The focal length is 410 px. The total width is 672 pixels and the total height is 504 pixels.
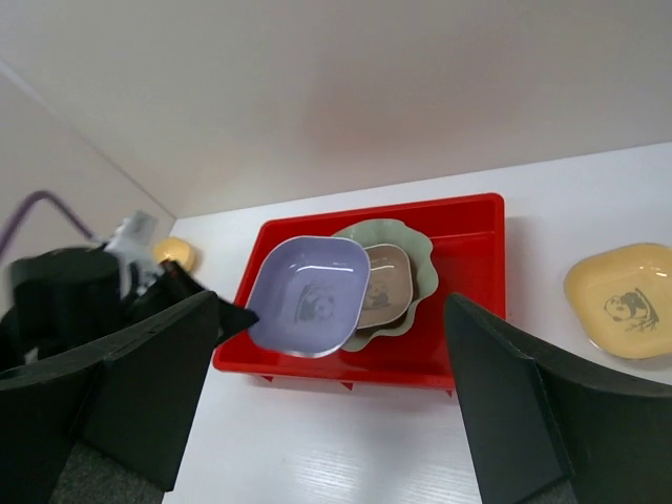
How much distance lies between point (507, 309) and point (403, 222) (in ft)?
0.69

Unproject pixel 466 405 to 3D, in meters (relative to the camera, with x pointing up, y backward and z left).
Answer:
(-0.046, -0.121, -0.036)

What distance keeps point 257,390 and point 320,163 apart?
42.8 centimetres

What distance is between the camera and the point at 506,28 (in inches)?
20.72

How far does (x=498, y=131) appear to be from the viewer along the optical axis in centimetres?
66.4

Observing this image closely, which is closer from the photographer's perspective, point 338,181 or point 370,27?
point 370,27

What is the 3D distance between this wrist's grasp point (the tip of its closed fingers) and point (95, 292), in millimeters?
221

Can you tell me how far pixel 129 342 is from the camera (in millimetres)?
94

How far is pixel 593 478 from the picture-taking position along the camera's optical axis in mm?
63

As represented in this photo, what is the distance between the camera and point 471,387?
0.376ft

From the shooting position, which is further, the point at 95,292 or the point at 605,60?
the point at 605,60

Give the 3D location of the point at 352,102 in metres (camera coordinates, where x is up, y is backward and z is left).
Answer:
(0.238, -0.668, -0.011)

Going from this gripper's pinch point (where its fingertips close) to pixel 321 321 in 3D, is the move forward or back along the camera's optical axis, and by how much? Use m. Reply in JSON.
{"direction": "forward", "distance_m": 0.326}

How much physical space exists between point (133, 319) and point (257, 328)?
0.15 m

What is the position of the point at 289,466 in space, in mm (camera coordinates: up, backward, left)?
(-309, -581, 80)

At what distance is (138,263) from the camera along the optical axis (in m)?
0.38

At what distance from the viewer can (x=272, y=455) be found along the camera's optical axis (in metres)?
0.60

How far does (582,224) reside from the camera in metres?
0.60

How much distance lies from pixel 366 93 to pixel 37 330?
53.5 centimetres

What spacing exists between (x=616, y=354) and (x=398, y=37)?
0.49 metres

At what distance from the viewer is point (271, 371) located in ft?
1.94

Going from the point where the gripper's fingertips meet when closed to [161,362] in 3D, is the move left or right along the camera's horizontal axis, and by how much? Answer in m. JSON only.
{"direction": "left", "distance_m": 0.041}

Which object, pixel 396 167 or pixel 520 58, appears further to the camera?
pixel 396 167

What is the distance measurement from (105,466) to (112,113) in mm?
869

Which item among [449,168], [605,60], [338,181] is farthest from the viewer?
[338,181]

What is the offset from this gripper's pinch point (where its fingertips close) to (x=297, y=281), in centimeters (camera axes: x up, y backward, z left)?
(-2.2, -36.8, 5.4)

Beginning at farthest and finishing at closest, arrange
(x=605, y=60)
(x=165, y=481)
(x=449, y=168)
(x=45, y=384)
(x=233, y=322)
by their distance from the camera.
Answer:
(x=449, y=168)
(x=605, y=60)
(x=233, y=322)
(x=165, y=481)
(x=45, y=384)
